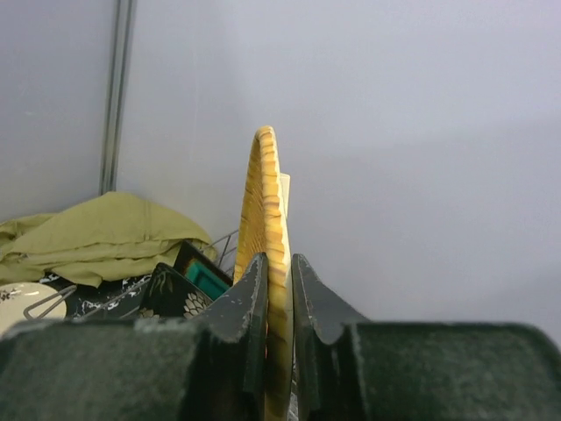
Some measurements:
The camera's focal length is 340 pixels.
Checking: how far is the spot at <27, 66> from my camera right now?
a. 46 inches
b. 25 inches
=> b. 25 inches
Guess how far the spot at <162, 149> is from the lens.
a. 33 inches
b. 15 inches
c. 22 inches
=> a. 33 inches
How far is the spot at <157, 279> from where the picture was taken?
a. 234 inches
b. 107 inches
c. 22 inches
d. 49 inches
=> c. 22 inches
